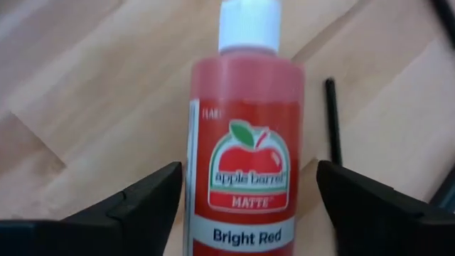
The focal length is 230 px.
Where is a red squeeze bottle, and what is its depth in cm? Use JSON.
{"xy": [247, 82], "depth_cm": 7.9}
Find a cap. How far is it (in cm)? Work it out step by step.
Location: (250, 18)
Opposite edges: (220, 25), (280, 26)
Apparent span = sqrt((280 - 220)**2 + (26 - 25)**2) = 60 px
Actual span ~ 2.5 cm
Distance from the camera = focal length * actual span / apparent span = 230 * 2.5 / 60 = 9.6 cm
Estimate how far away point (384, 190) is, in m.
0.073
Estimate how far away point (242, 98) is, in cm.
7.9
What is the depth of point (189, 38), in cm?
12.3
